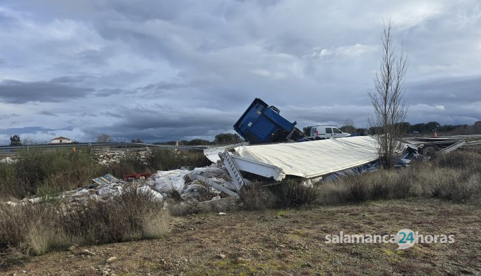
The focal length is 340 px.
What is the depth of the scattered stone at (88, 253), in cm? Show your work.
Endpoints: (80, 251), (95, 254)
Actual span ≈ 19.9 cm
Apparent span = √((95 − 80)² + (254 − 251)²) = 15 px
Distance = focal length × actual span / apparent span = 340 × 19.9 / 15 = 451.1 cm
